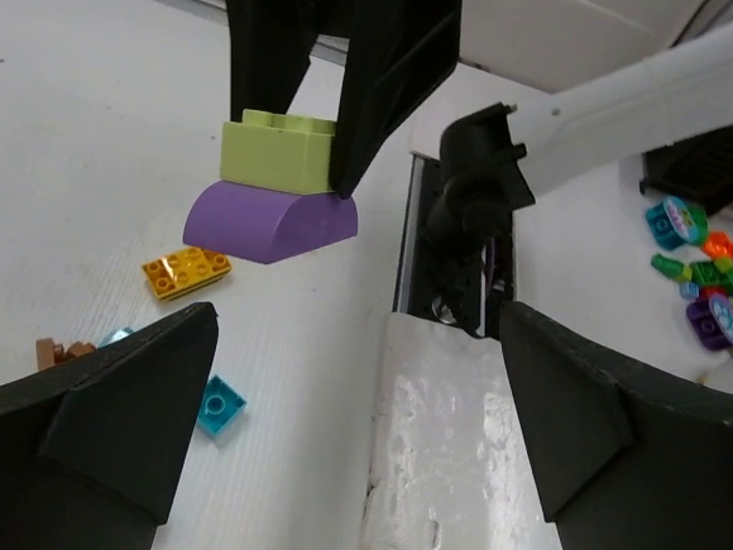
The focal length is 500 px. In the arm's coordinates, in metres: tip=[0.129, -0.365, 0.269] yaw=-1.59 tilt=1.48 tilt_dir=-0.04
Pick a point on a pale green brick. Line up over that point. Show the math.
Pale green brick: at (271, 151)
Spot straight below the gripper: (267, 469)
Gap right in the image ≈ -0.031 m
Gap up in the image ≈ 0.044 m
Image right, in the arm's axes = (cos(yaw), sin(yaw)) = (cos(-1.59), sin(-1.59)) = (-0.019, -1.000)
Image up, in the arm's axes = (-sin(yaw), cos(yaw)) = (1.000, -0.019)
Move = gap right × image right + gap up × image up = -0.031 × (-0.019, -1.000) + 0.044 × (1.000, -0.019) = (0.045, 0.030) m
New position = tip + move = (0.129, -0.365) + (0.045, 0.030) = (0.174, -0.335) m
Length of the move = √(0.045² + 0.030²) = 0.054 m
Lined up already (within 0.02 m)? 0.054 ≥ 0.02, so no
